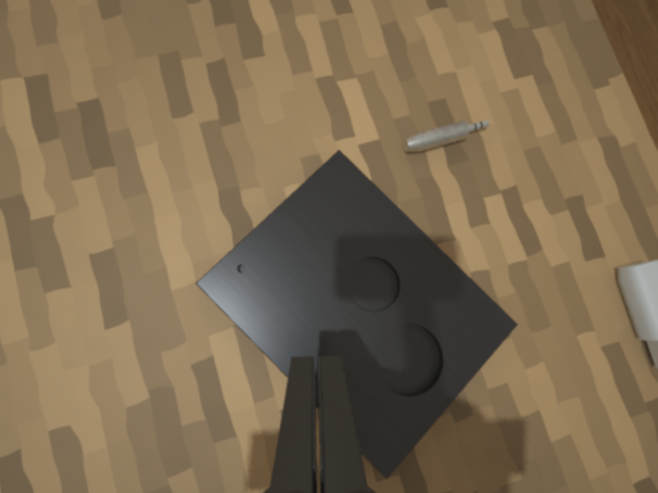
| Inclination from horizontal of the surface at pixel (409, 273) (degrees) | 0 |
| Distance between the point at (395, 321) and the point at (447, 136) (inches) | 3.8 |
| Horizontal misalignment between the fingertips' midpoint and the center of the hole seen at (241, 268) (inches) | 2.0 |
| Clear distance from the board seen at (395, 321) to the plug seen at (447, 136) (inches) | 1.1 |
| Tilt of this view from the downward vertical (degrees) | 13 |
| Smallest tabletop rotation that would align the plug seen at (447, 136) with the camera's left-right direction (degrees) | 18 |
